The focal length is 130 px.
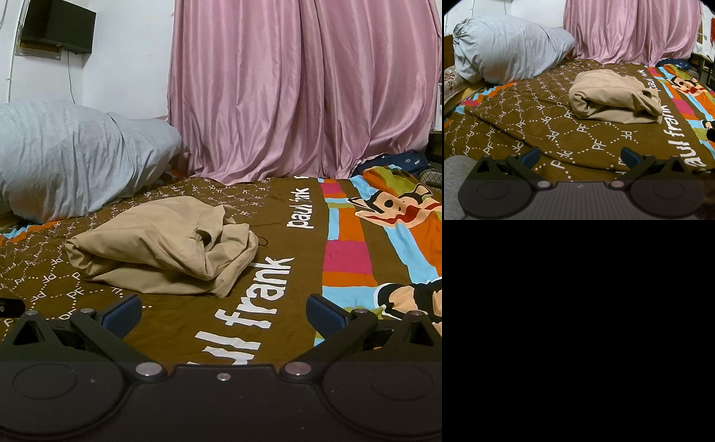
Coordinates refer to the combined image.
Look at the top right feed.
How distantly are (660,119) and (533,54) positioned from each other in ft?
2.517

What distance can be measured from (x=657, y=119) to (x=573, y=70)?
64.5 centimetres

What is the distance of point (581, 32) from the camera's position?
1129mm

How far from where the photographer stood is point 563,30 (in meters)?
0.995

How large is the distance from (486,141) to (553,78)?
52.7 centimetres

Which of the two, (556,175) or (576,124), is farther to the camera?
(576,124)

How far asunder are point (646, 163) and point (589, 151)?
16.8 centimetres

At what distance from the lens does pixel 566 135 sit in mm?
289

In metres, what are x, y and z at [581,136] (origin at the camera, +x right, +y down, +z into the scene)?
(0.002, 0.043, 0.285)

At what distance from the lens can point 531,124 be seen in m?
0.320

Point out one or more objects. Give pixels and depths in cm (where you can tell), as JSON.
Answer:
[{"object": "beige garment", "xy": [615, 96], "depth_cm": 30.0}, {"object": "printed bedsheet", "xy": [562, 135], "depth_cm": 28.9}, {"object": "patterned pillow", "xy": [454, 83]}, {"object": "pink curtain", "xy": [630, 30], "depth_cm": 98.7}]

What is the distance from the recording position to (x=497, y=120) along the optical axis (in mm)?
313

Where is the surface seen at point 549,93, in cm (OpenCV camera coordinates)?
(-12.9, -10.0, 49.7)

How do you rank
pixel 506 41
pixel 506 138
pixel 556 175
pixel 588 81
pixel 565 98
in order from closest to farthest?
1. pixel 556 175
2. pixel 506 138
3. pixel 588 81
4. pixel 565 98
5. pixel 506 41

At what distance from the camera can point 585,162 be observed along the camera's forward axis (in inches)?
8.02

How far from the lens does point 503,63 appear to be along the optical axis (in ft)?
1.778

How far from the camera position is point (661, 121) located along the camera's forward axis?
32.9cm

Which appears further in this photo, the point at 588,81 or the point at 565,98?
the point at 565,98
